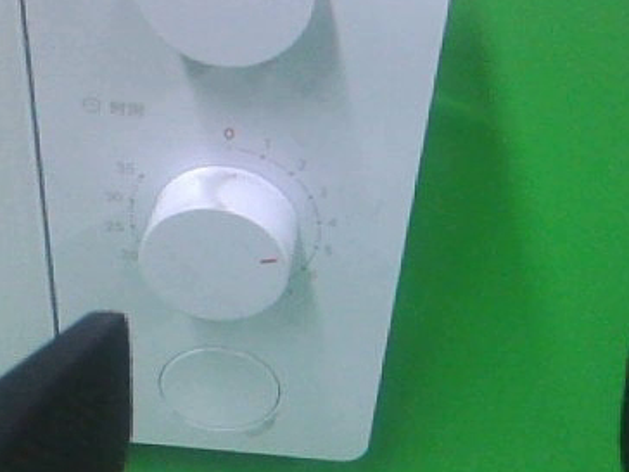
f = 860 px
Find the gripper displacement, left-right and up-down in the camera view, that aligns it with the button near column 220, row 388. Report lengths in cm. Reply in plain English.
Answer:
Getting the TCP in line with the button near column 220, row 388 takes 4.7 centimeters left and 8.3 centimeters down.
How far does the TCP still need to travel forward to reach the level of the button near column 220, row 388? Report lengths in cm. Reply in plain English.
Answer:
Along where the gripper points, the separation between its tips and the button near column 220, row 388 is 11.3 centimeters.
